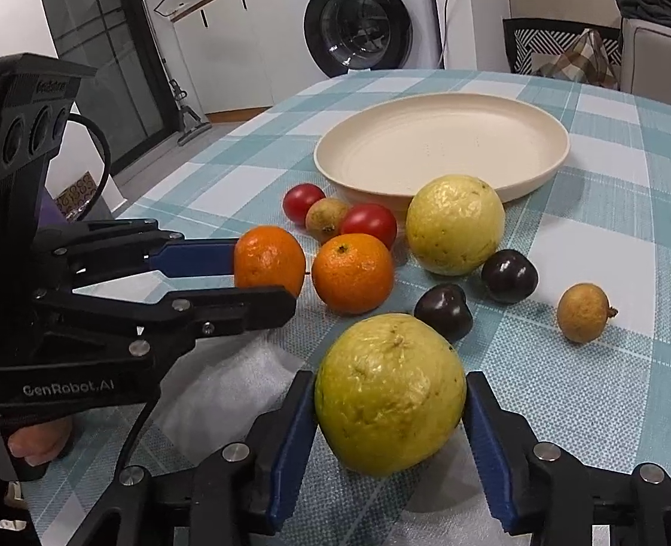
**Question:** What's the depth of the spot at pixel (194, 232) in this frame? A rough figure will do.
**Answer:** 0.31 metres

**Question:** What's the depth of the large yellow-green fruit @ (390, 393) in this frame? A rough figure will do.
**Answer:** 0.10 metres

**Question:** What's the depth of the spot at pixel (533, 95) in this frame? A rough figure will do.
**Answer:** 0.38 metres

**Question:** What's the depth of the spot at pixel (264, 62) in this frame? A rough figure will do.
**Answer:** 2.04 metres

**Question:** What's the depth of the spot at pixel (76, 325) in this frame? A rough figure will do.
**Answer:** 0.10 metres

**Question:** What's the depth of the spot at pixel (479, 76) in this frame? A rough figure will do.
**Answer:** 0.47 metres

